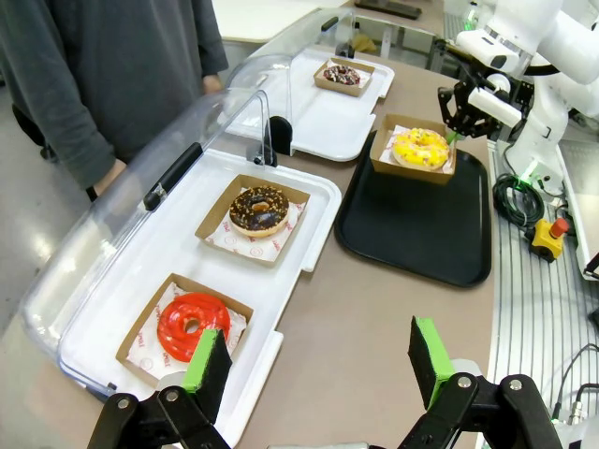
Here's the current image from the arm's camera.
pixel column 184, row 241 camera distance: 50.6 cm
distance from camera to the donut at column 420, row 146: 51.2 cm
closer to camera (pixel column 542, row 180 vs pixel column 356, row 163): Pixel column 356, row 163
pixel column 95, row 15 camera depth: 39.5 cm
